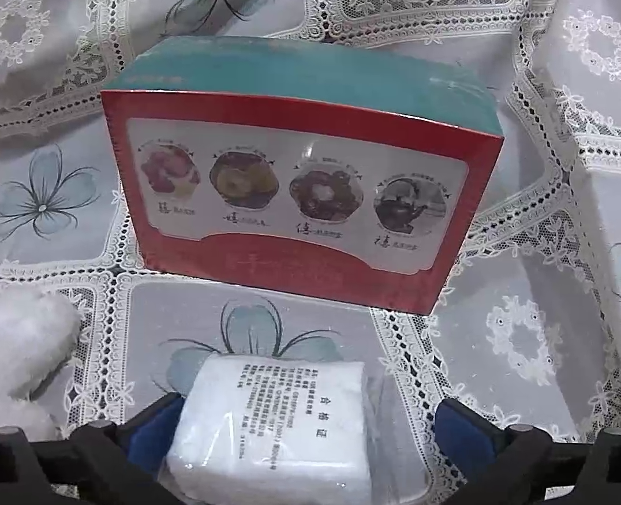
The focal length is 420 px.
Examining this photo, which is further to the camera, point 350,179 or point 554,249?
point 554,249

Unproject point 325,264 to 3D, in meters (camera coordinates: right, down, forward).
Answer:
(0.006, 0.005, 0.175)

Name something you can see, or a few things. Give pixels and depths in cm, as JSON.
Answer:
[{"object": "white folded towel", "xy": [276, 433], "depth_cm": 10.6}, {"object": "cardboard box", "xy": [299, 185], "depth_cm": 15.0}]

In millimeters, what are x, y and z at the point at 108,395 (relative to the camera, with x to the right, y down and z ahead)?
(-77, 52, 145)

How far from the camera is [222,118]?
13.6 centimetres

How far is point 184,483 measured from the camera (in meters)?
0.100

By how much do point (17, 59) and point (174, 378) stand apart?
200mm

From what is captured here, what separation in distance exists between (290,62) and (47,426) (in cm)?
15.6

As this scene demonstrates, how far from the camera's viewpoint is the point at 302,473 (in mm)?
99

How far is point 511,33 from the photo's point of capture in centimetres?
20.5

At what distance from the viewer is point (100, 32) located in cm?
19.6

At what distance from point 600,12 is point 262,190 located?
0.677 ft

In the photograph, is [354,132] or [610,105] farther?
[610,105]

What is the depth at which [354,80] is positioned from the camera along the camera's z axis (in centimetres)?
14.1

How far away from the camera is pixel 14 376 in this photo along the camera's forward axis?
0.124 metres

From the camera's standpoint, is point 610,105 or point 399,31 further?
point 399,31

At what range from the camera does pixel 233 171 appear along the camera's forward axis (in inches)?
5.92

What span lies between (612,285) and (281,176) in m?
0.134
